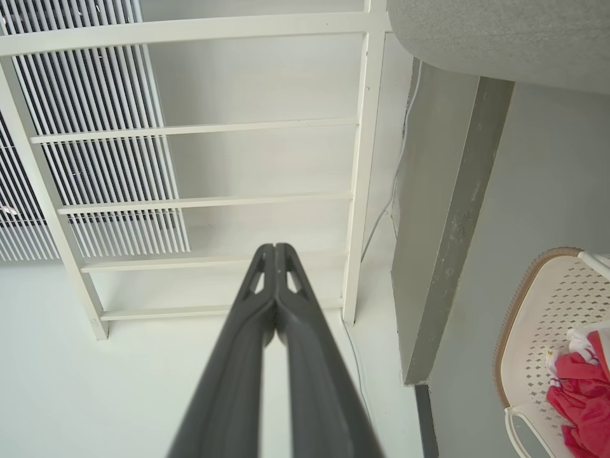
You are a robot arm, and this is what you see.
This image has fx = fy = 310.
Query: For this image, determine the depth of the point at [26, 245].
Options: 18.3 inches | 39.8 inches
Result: 39.8 inches
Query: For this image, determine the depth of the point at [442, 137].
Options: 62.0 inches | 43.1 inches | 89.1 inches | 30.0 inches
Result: 30.0 inches
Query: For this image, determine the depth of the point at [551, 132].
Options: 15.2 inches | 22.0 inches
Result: 22.0 inches
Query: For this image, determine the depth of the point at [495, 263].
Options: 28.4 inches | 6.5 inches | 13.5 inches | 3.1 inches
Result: 28.4 inches
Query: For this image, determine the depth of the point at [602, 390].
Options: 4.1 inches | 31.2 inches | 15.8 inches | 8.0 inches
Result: 15.8 inches
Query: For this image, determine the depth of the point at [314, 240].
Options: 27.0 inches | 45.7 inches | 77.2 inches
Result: 45.7 inches
